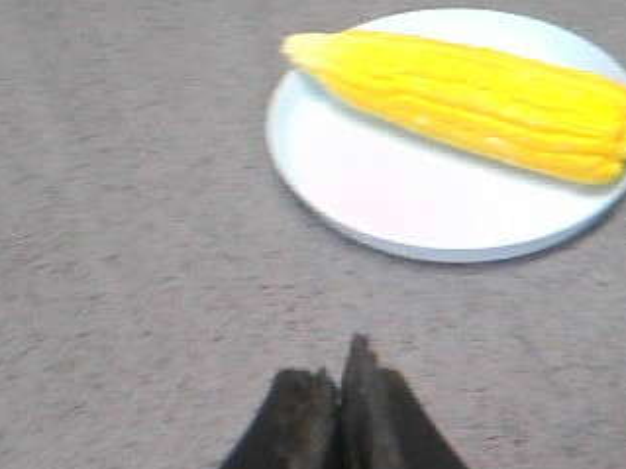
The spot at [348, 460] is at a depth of 11.3cm.
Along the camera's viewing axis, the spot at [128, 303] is 42.5cm out.
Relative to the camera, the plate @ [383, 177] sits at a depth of 45.9cm.
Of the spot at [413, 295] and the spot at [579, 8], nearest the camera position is the spot at [413, 295].
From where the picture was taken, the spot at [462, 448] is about 36.0cm away.
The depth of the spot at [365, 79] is 46.6cm.
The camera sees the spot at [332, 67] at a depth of 47.6cm.
